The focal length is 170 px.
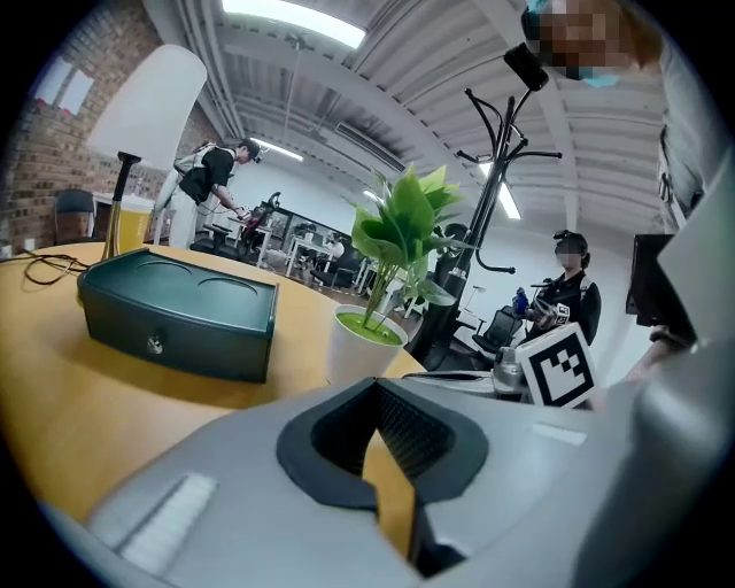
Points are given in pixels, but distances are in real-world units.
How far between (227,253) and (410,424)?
1922 mm

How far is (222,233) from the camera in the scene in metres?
1.22

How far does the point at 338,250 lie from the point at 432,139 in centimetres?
260.3

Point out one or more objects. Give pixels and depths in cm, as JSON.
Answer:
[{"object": "white pot", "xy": [365, 345], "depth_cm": 18.0}]

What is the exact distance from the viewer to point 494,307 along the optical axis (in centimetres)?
291.3

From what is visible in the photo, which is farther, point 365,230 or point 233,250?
point 233,250

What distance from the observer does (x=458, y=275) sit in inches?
18.34

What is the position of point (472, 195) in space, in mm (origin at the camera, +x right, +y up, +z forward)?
(1913, 1884, 2816)

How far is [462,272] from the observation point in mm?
468

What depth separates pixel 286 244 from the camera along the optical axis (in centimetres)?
479.6

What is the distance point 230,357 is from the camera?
0.14 meters

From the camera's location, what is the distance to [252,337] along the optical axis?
0.15 metres

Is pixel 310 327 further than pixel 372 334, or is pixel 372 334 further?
pixel 310 327

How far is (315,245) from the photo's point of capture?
3.37 metres

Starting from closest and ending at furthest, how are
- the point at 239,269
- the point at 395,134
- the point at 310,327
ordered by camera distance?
1. the point at 310,327
2. the point at 239,269
3. the point at 395,134

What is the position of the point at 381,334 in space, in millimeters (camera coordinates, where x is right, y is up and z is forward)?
(13, -58, 239)

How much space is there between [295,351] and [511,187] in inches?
144.37

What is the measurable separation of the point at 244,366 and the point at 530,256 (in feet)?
12.67
